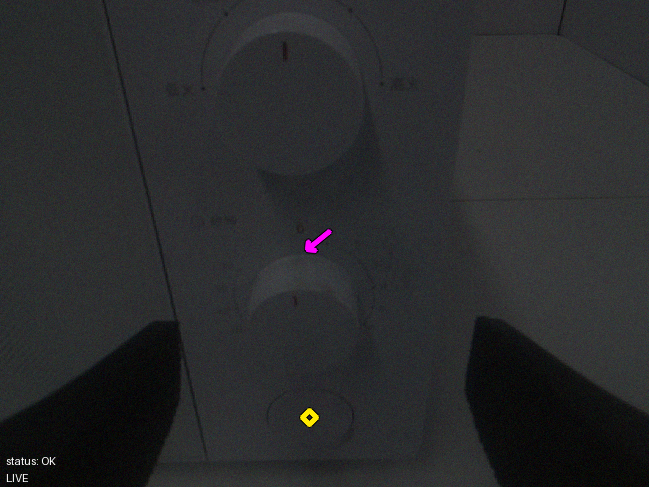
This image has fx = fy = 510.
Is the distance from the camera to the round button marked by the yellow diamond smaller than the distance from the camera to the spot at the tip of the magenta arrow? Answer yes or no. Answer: no
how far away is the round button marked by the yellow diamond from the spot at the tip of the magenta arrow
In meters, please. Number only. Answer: 0.081
